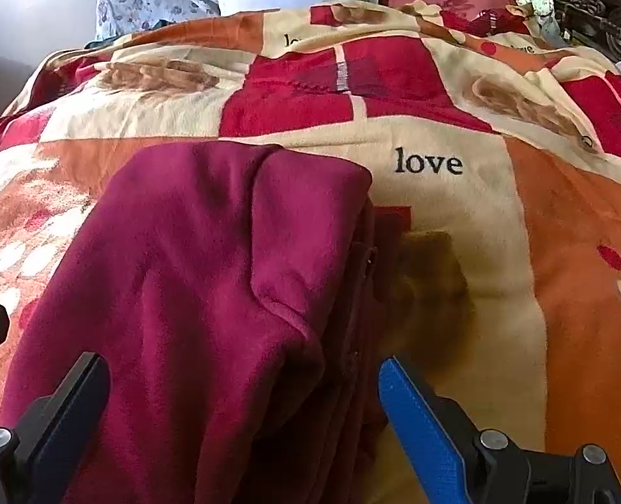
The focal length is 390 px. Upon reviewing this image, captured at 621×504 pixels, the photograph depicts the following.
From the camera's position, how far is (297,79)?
46.1 cm

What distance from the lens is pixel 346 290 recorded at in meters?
0.173

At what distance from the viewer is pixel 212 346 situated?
0.160m

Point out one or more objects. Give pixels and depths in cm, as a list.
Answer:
- maroon garment [214,321]: 17.1 cm

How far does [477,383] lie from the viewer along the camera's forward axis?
194mm

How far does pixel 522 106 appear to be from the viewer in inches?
17.13

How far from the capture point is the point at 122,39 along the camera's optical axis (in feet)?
1.954

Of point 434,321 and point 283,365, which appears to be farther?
point 434,321

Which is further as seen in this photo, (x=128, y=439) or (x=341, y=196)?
(x=341, y=196)

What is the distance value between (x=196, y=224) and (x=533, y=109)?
0.465 metres

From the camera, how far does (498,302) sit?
231 mm

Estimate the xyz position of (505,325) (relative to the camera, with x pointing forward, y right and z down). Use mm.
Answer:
(219, 122, 44)

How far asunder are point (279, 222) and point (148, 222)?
76 millimetres

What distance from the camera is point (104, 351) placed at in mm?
165

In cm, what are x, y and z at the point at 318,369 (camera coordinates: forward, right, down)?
(13.3, 0.4, 4.1)

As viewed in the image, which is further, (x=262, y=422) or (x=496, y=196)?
(x=496, y=196)

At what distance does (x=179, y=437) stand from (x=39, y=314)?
117 mm
